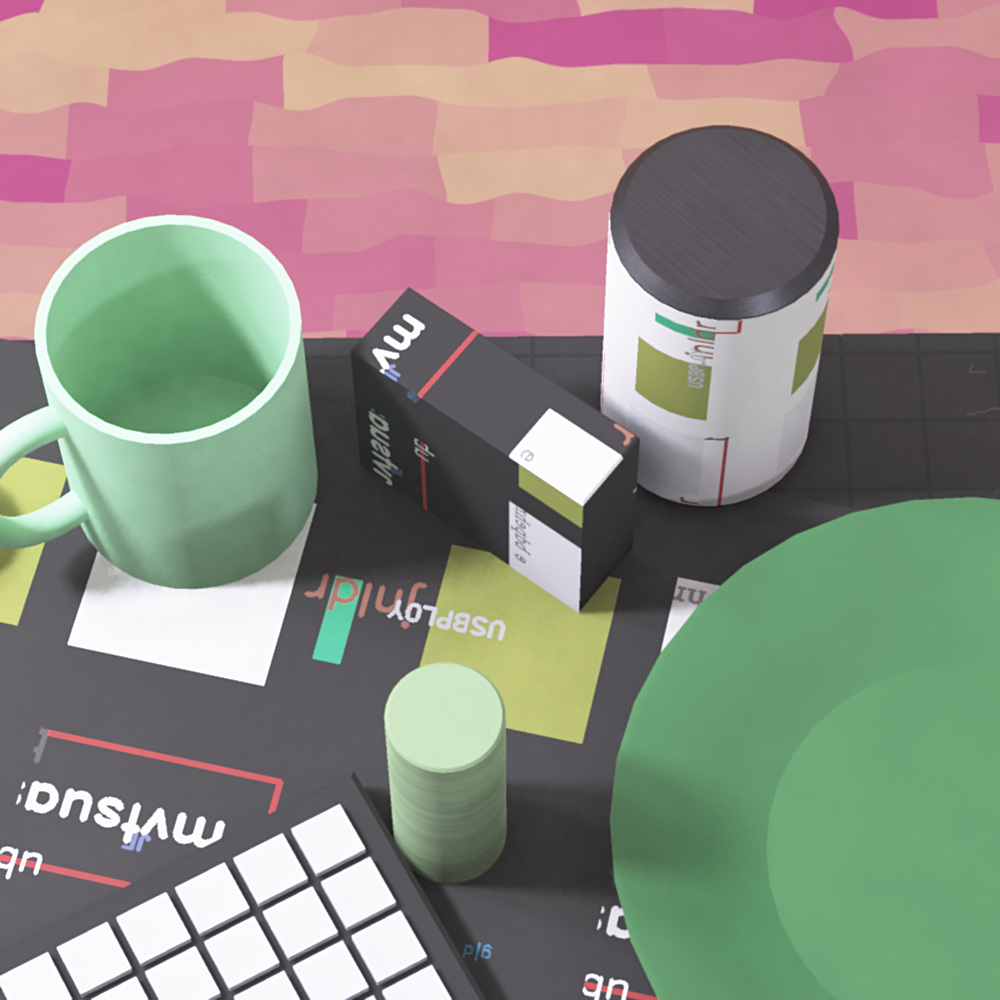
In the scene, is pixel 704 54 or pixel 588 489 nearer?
pixel 588 489

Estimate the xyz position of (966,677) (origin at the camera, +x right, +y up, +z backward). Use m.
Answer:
(0.142, -0.054, -1.017)

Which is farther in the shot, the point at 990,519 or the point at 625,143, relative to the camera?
the point at 625,143

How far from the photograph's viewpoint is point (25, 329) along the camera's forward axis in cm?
186.1

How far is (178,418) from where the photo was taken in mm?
1060

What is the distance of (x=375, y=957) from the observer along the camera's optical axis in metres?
0.961

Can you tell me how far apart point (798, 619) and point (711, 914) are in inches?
3.87

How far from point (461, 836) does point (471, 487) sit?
11.4 centimetres

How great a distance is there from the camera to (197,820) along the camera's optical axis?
3.281ft

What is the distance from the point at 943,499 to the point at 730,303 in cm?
12.0

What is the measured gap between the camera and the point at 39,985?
958 millimetres

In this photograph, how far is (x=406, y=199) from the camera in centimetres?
190.0

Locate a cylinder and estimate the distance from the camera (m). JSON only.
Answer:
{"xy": [447, 771], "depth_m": 0.916}

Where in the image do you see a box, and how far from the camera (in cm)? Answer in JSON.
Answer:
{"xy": [495, 448], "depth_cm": 97.8}

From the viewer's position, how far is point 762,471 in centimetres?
103.3

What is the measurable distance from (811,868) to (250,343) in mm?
237

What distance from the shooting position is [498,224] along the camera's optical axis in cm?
189.2

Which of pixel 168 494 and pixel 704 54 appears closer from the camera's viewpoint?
pixel 168 494

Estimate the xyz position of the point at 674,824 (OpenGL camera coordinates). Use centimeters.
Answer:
(5.1, -9.5, -98.2)
